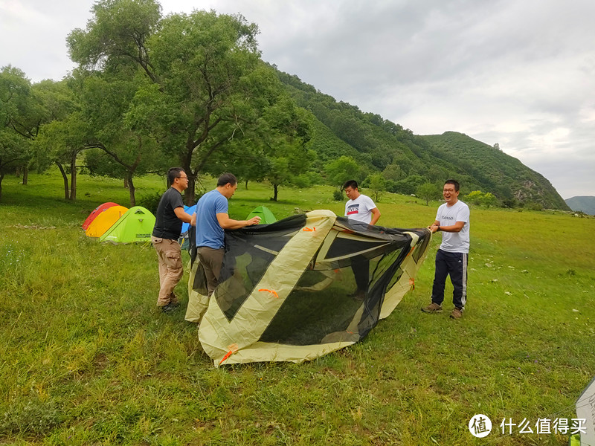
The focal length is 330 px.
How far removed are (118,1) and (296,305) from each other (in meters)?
18.7

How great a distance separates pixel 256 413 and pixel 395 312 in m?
3.58

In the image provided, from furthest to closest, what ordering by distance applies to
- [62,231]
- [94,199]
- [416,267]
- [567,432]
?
[94,199]
[62,231]
[416,267]
[567,432]

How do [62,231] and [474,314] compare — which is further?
[62,231]

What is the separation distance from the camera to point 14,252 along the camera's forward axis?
7305mm

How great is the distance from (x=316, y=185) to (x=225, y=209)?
55661mm

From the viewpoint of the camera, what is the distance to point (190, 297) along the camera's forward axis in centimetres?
504

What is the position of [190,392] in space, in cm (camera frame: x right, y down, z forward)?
(-112, 178, 349)

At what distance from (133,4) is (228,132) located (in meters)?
7.56

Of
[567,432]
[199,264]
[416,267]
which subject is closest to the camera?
[567,432]

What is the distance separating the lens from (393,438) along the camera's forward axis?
3.05m

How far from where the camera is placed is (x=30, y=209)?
1819cm

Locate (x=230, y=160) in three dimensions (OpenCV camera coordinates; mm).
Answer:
(-3601, -3400, 18031)

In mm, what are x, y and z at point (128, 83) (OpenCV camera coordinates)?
(-8122, -6694, 16000)

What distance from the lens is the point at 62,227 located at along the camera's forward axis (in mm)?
13562

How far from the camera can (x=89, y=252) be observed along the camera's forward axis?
9031 mm

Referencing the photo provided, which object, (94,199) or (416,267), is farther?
(94,199)

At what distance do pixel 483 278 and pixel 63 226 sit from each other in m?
16.0

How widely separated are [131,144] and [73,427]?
1663 centimetres

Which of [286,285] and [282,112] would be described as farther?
[282,112]

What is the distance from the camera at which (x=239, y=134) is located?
15836 mm

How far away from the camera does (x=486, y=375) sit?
4.18m

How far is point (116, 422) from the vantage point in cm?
300
